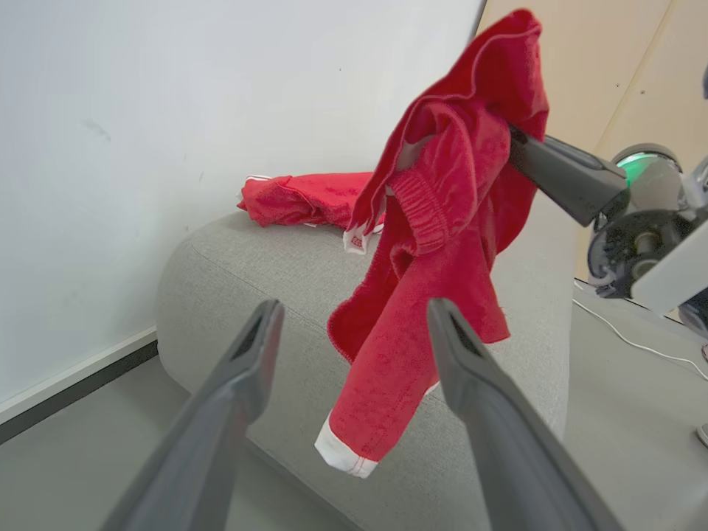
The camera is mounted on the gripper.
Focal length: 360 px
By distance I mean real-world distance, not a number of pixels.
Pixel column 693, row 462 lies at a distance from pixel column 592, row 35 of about 43.1 in.
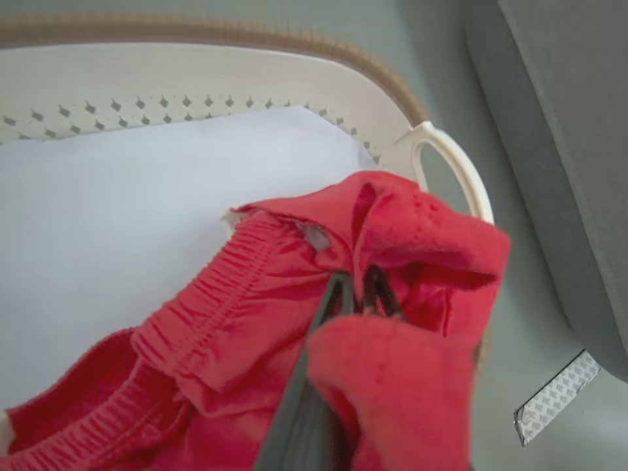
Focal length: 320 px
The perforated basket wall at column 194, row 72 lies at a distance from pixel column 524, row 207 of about 15.0 in.
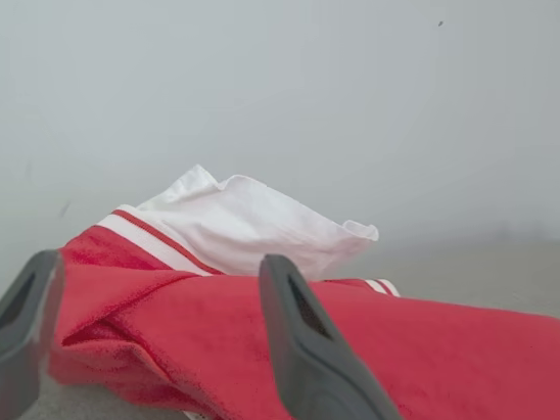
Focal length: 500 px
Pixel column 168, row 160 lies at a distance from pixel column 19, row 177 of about 4.9 in.
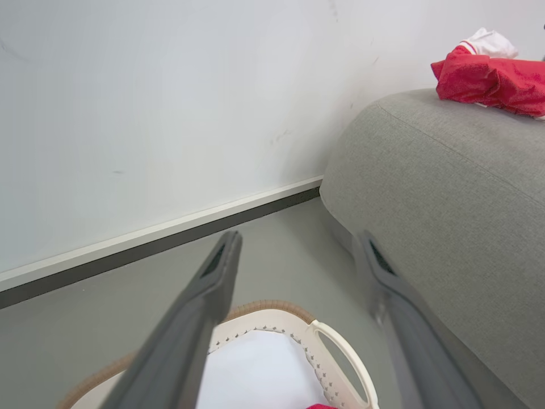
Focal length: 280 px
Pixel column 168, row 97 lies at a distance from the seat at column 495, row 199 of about 18.0 in.
